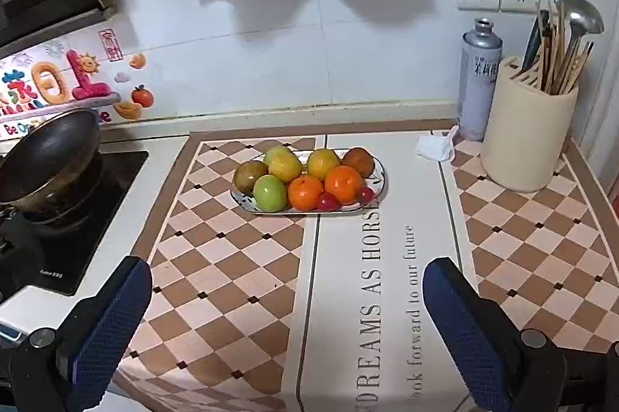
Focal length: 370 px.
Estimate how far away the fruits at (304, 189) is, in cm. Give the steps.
True size ≈ 5.8 cm
Edges: (297, 209), (310, 175)
Size in pixels = √((310 - 297)² + (209 - 175)²) = 36 px
Distance = focal length × true size / size in pixels = 370 × 5.8 / 36 = 59.6 cm
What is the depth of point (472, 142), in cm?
68.3
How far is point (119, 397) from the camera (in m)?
1.06
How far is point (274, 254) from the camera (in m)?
0.57
